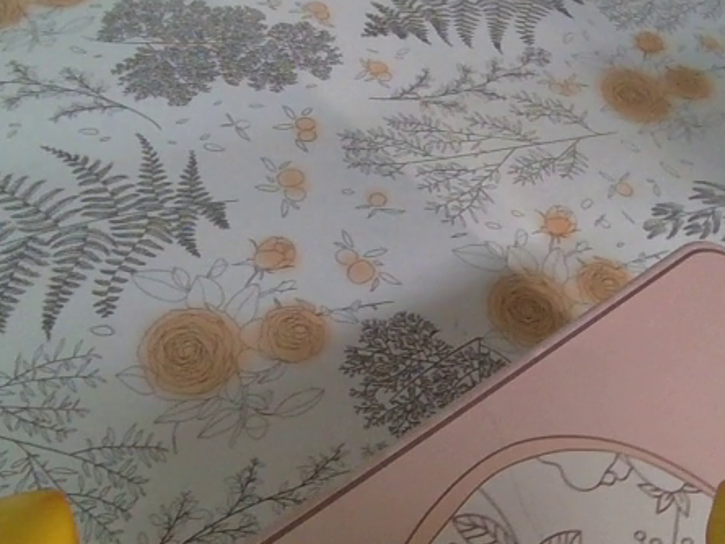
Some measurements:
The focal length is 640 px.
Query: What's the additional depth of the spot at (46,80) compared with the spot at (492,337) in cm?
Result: 5.2 cm
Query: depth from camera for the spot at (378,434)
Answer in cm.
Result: 24.5 cm
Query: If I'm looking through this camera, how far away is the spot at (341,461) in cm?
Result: 23.7 cm
